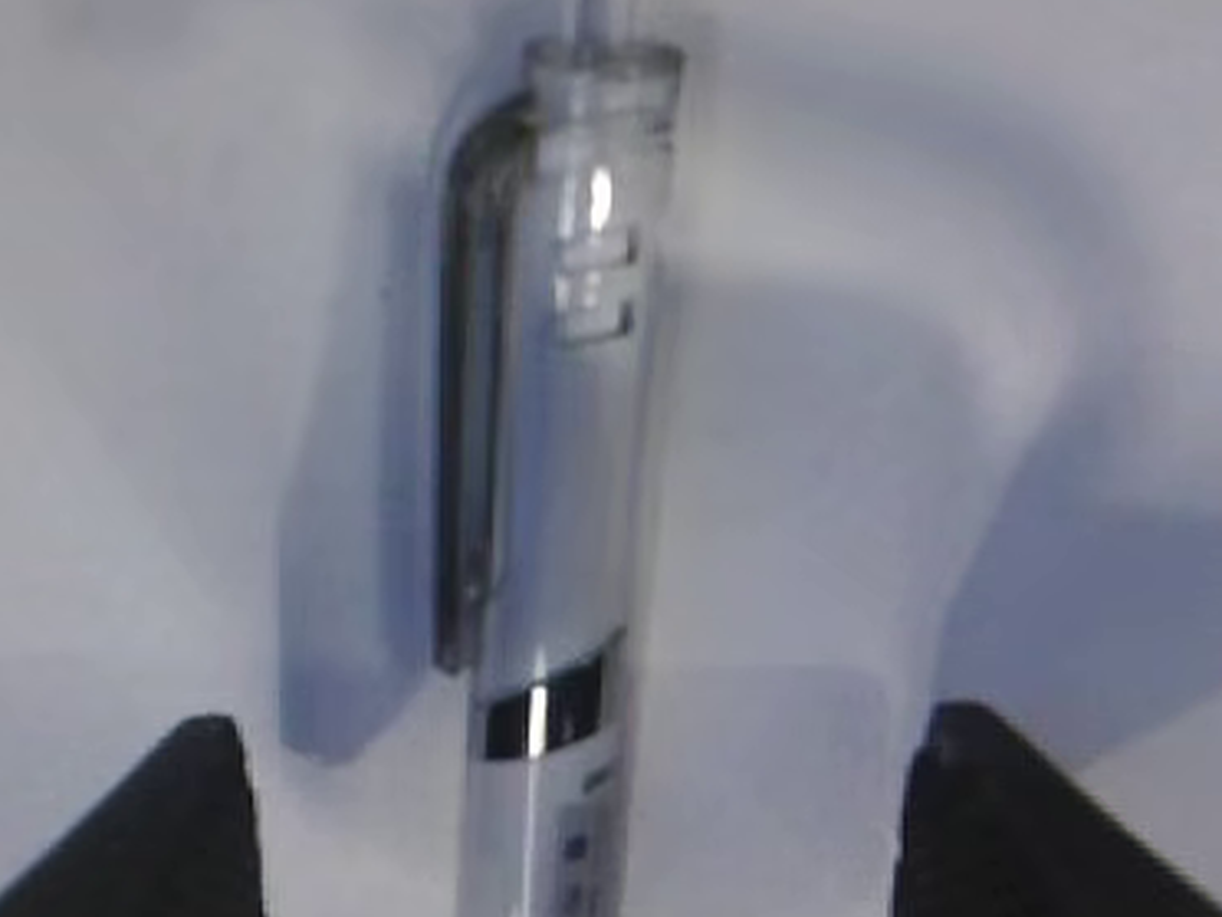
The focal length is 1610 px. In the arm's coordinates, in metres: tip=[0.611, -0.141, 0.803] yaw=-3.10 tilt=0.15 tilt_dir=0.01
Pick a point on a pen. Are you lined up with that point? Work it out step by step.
Pen: at (560, 681)
Spot straight below the gripper: (565, 756)
Gap right in the image ~ 0.000 m
Gap up in the image ~ 0.008 m
Image right, in the arm's axes = (cos(yaw), sin(yaw)) = (cos(-3.10), sin(-3.10)) = (-0.999, -0.042)
Image up, in the arm's axes = (-sin(yaw), cos(yaw)) = (0.042, -0.999)
Move = gap right * image right + gap up * image up = 0.000 * (-0.999, -0.042) + 0.008 * (0.042, -0.999) = (0.000, -0.008) m
New position = tip + move = (0.611, -0.141) + (0.000, -0.008) = (0.611, -0.149) m
Distance to move = sqrt(0.000**2 + (-0.008)**2) = 0.008 m
Lined up (within 0.02 m)? 0.008 < 0.02, so yes
